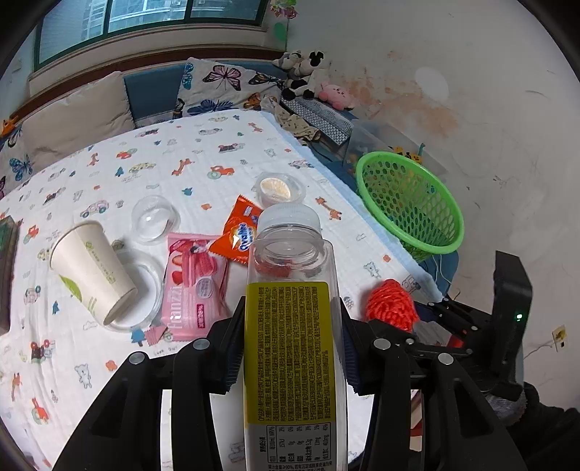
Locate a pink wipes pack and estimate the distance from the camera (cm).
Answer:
[191,283], 19.0 cm

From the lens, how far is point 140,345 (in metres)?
0.167

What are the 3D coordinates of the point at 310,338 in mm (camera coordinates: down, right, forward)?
(36, 8, 82)

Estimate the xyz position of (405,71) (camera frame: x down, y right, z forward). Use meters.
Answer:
(-0.868, 0.575, 0.730)

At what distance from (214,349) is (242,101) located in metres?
1.221

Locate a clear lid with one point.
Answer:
(152, 217)

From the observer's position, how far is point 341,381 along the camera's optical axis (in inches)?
3.00

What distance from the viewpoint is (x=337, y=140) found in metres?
0.992

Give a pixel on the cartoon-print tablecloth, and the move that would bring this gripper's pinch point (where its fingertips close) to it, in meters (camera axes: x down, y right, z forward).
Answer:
(144,170), offset (-0.166, -0.247, 0.177)

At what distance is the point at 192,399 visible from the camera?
0.164ft

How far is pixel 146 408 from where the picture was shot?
0.045 metres

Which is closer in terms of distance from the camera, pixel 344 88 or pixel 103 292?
pixel 103 292

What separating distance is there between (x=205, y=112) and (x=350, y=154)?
0.743 meters

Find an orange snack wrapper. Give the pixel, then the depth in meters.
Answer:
(239, 232), 0.231 meters

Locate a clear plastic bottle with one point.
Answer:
[290,319]

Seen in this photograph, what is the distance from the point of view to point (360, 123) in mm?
865

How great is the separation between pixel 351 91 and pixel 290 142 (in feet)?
3.189

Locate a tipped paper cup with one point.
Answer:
(90, 268)

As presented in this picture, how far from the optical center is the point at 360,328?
88 millimetres

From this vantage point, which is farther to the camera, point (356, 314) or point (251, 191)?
point (251, 191)

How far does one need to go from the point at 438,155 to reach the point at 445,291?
0.625 metres

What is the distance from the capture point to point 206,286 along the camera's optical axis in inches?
7.52

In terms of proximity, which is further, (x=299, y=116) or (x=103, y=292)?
(x=299, y=116)
